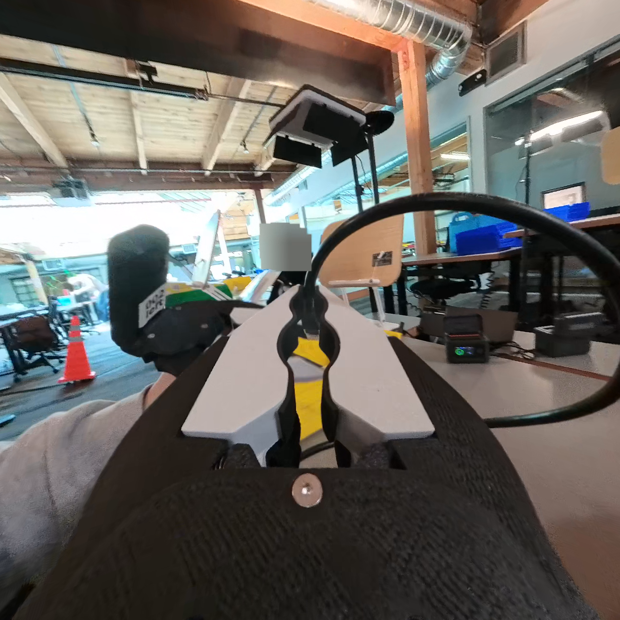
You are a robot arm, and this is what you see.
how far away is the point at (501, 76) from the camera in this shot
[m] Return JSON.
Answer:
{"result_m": 3.08}
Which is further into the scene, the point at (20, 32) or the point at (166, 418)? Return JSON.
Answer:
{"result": "point at (20, 32)"}
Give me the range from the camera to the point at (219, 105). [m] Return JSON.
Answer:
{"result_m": 4.03}
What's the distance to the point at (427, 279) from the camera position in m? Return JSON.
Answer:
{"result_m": 2.96}
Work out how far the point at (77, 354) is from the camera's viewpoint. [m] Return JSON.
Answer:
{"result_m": 2.86}
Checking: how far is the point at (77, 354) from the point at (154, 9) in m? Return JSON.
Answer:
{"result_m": 3.13}
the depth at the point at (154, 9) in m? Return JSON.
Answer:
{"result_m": 1.72}
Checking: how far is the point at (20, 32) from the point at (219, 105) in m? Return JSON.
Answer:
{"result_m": 2.98}
